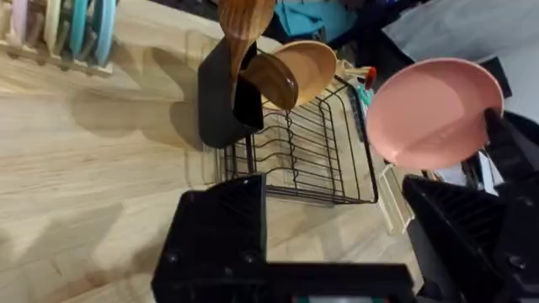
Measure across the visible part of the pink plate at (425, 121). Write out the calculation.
Physical size ≈ 15.5 cm
Edge pixels: (434, 59), (434, 168)
Apparent size = 168 - 59 = 109 px
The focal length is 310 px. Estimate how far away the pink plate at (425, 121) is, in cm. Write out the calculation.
Depth = focal length · physical size / apparent size = 310 · 15.5 / 109 = 44.1 cm
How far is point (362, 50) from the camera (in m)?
2.351
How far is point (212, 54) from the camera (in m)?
0.452
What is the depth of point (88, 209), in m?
0.352
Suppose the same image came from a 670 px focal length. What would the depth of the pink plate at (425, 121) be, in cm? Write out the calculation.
Depth = focal length · physical size / apparent size = 670 · 15.5 / 109 = 95.3 cm
